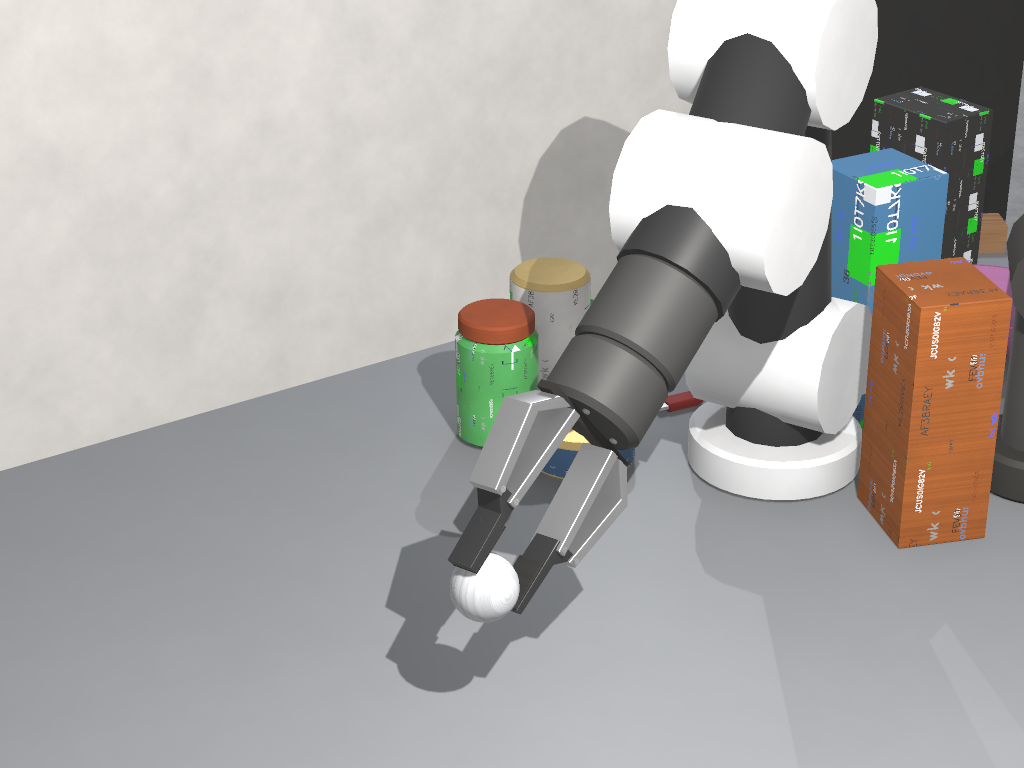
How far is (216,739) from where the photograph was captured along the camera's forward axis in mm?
1213

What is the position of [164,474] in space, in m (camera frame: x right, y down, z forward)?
(-0.273, 0.071, 1.524)

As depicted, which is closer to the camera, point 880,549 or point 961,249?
point 880,549

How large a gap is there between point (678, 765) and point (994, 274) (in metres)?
0.754

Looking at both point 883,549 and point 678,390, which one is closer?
point 883,549

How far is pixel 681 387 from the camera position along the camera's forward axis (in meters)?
1.659

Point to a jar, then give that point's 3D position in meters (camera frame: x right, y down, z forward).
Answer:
[492,362], at (-0.015, -0.017, 1.516)

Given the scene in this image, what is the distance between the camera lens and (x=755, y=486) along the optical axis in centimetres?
147.3

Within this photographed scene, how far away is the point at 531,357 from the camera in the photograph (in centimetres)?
153.0

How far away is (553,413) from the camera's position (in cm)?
119.9

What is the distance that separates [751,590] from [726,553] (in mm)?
52

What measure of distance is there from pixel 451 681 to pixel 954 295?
1.442 feet

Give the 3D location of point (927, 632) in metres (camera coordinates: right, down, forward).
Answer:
(0.283, 0.169, 1.317)

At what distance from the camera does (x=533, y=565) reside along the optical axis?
3.950ft

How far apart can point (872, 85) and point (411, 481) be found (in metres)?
1.998

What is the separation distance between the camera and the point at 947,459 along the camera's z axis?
1.391m

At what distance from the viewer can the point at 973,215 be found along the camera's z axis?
5.968 ft

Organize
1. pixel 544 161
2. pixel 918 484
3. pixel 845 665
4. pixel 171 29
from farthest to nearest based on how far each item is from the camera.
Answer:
pixel 544 161
pixel 171 29
pixel 918 484
pixel 845 665

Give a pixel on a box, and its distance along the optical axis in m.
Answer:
(932, 400), 1.366 m
